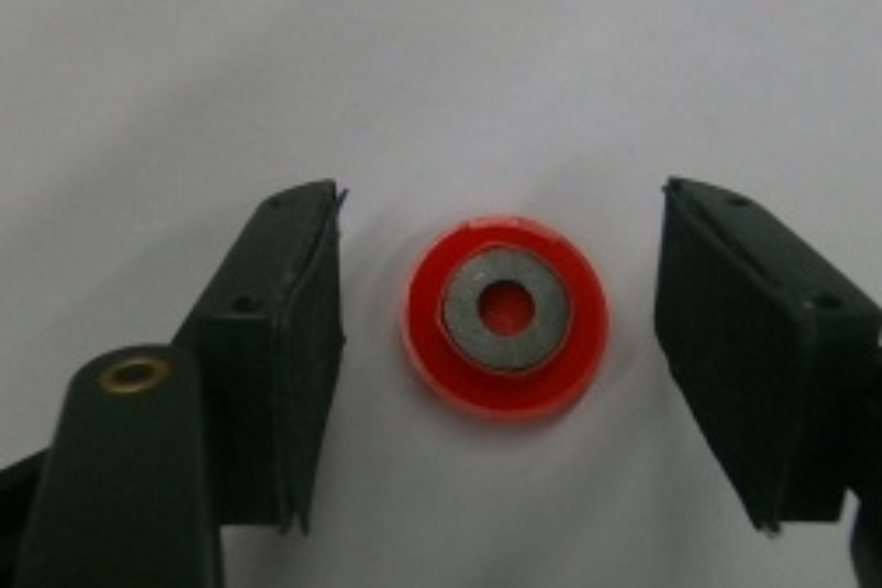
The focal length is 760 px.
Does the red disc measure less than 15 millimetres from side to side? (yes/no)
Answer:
no
